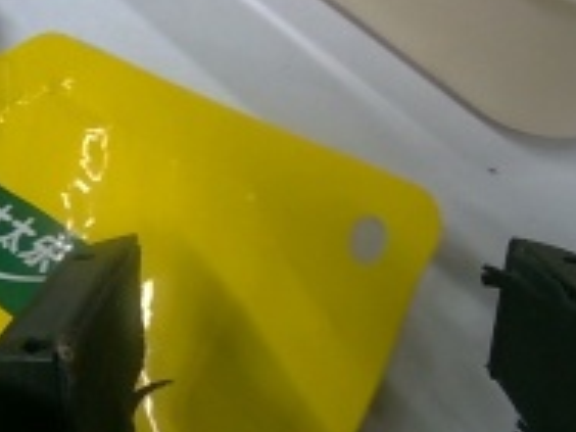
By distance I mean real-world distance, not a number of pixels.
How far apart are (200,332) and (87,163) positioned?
4.2 cm

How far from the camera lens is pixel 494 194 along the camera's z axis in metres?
0.137

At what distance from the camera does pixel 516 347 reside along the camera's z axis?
0.296ft

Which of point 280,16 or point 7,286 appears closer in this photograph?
point 7,286

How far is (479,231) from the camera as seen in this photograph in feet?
0.440

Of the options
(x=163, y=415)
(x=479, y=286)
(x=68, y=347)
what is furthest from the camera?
(x=479, y=286)

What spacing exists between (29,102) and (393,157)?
7.7 cm

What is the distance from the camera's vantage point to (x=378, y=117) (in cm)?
14.6

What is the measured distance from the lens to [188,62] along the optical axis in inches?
6.17

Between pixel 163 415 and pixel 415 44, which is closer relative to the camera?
pixel 163 415

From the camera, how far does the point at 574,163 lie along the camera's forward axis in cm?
13.8

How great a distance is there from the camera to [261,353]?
11.8 centimetres

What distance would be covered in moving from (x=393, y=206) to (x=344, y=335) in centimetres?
2.8

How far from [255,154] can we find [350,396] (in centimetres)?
5.0

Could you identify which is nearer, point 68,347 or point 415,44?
point 68,347

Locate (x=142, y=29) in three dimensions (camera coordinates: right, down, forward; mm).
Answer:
(-35, -45, 162)

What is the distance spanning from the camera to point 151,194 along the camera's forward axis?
0.127m

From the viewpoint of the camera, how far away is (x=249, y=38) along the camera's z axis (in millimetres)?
158

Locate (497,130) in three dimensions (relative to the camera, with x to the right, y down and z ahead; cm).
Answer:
(4.3, -1.8, 14.2)

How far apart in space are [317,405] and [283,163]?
0.047 metres

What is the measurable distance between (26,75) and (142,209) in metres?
0.043

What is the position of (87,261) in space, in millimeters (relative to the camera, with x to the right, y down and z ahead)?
(-27, 6, 88)

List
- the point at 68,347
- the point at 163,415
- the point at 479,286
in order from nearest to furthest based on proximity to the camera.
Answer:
the point at 68,347, the point at 163,415, the point at 479,286
